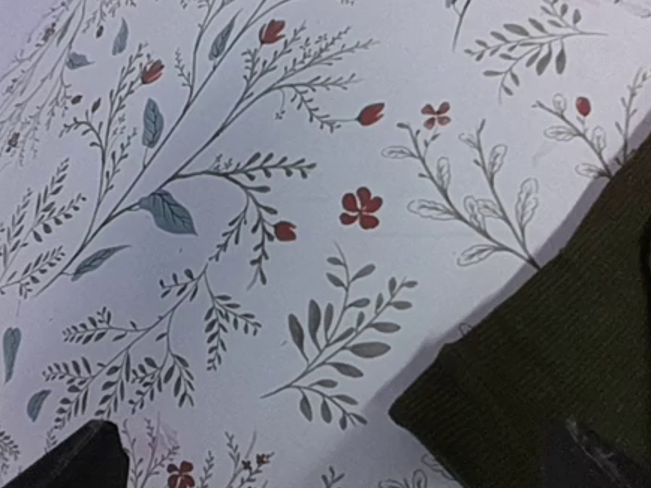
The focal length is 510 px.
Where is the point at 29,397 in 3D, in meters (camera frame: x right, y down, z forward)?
(-0.154, 0.083, 0.230)

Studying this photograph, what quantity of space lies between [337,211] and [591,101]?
0.10 meters

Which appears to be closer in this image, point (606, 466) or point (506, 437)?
point (606, 466)

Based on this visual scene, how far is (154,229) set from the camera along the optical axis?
0.733ft

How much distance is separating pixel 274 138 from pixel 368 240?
6.3cm

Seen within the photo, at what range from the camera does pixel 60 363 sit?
0.23m

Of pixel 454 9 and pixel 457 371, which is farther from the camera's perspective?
pixel 454 9

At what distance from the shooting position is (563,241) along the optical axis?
6.14 inches

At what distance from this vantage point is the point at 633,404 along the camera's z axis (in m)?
0.13

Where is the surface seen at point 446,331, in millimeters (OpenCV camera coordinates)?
(40, 29, 164)

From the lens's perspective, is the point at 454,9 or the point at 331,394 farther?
the point at 454,9

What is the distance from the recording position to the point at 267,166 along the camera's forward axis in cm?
20.9

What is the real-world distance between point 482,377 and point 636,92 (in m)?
0.12

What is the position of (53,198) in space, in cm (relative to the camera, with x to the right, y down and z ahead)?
(-15.4, -2.3, 26.1)

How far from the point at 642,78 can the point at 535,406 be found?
0.403ft

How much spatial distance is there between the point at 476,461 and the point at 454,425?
14 mm

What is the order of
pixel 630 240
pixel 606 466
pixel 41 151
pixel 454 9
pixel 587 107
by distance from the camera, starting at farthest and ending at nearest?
pixel 41 151
pixel 454 9
pixel 587 107
pixel 630 240
pixel 606 466

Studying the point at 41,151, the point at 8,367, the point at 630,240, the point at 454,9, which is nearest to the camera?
the point at 630,240

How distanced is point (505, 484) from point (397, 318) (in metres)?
0.07

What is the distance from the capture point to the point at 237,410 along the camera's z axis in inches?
7.26

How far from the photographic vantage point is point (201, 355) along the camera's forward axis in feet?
0.65

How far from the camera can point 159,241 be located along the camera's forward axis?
0.22m

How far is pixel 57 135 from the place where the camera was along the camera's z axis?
10.85 inches
